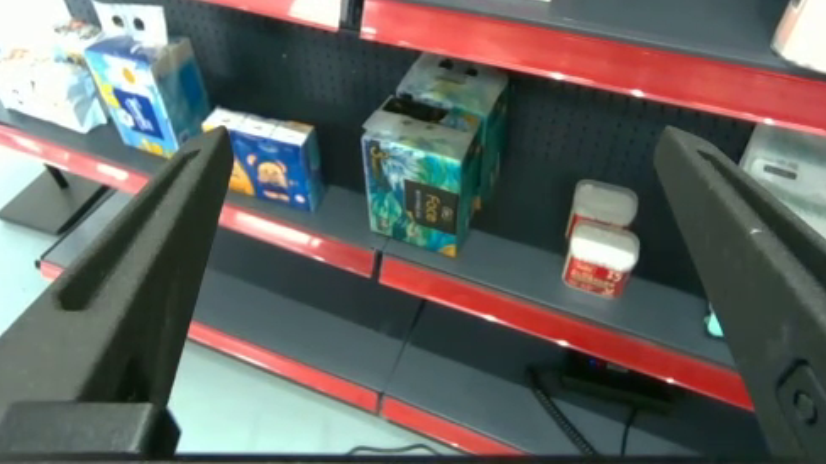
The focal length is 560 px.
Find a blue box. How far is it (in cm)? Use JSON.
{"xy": [148, 80], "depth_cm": 77.5}
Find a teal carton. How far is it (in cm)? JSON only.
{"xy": [418, 139], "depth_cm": 66.1}
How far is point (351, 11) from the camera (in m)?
0.523
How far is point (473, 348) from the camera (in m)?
1.034
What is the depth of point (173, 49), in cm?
79.3
